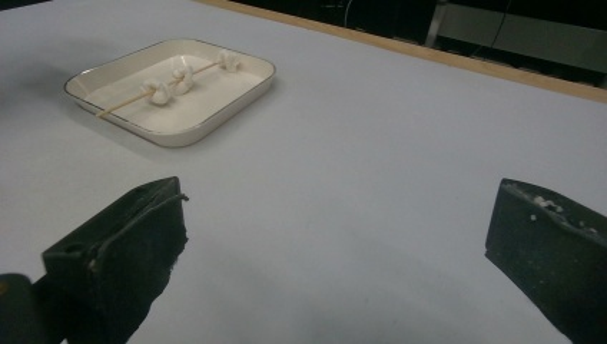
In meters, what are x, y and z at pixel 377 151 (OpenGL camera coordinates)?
(0.059, 0.016, -0.248)

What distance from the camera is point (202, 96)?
0.297 meters

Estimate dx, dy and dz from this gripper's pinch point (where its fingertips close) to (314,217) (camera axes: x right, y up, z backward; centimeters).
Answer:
(-0.2, -2.2, -8.6)

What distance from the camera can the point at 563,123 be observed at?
286 millimetres

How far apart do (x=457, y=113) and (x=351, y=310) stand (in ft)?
0.728

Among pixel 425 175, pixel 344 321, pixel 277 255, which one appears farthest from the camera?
pixel 425 175

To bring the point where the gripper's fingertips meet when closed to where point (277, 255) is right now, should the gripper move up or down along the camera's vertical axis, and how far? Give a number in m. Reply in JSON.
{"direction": "down", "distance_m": 0.041}

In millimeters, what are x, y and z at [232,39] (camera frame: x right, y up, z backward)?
(-93, 174, -409)

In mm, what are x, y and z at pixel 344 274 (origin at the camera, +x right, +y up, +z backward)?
(23, -56, -170)

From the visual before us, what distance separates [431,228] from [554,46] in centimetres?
154.4

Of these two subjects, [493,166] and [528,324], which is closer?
[528,324]

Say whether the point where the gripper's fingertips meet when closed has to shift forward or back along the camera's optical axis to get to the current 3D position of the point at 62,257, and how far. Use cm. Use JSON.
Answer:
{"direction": "back", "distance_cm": 5.9}

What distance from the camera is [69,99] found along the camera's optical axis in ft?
0.944

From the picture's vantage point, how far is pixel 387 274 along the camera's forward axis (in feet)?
0.560

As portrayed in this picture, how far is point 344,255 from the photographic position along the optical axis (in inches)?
7.02

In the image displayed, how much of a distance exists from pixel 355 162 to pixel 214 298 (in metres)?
0.137

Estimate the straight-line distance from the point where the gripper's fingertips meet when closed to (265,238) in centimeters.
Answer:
8.6

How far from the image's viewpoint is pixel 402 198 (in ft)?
0.696

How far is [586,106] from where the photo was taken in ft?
1.018

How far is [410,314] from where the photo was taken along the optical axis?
0.155m

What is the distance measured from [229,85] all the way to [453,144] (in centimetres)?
21.7

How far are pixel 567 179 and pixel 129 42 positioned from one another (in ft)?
1.568

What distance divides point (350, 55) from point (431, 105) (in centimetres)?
13.3

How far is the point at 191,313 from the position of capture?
0.152m

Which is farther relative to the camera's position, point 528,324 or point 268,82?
point 268,82

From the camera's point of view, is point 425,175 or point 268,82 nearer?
point 425,175

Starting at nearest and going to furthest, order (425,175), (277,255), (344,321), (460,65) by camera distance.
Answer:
1. (344,321)
2. (277,255)
3. (425,175)
4. (460,65)
